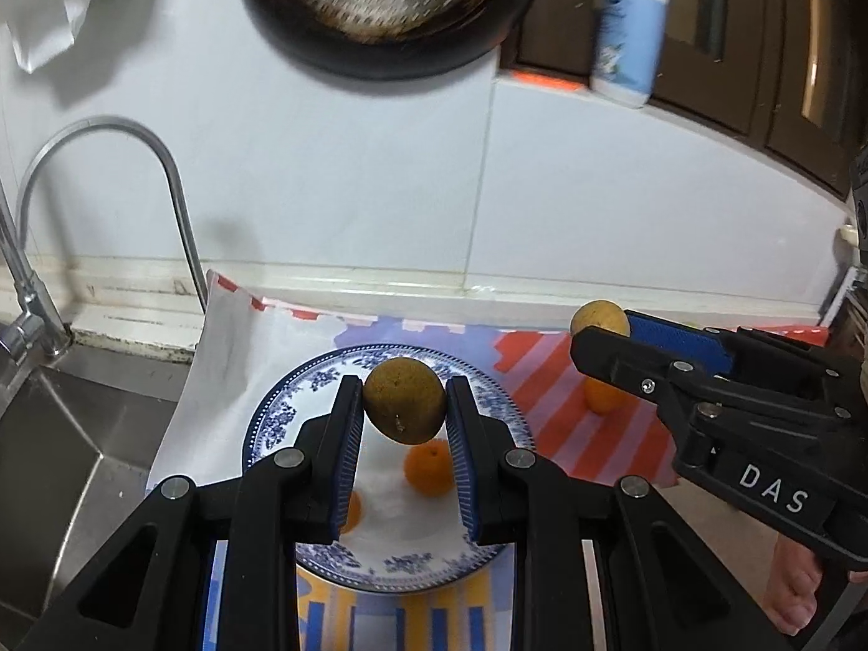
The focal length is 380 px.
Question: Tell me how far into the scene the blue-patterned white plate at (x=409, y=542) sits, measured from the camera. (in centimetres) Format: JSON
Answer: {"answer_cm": 21.0}

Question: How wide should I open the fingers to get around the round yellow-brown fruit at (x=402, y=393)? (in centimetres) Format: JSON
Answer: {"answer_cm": 2.7}

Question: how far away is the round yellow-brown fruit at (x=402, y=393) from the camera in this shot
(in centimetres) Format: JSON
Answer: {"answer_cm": 10.9}

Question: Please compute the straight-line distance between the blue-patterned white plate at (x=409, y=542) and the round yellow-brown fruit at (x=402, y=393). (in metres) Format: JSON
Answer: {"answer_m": 0.168}

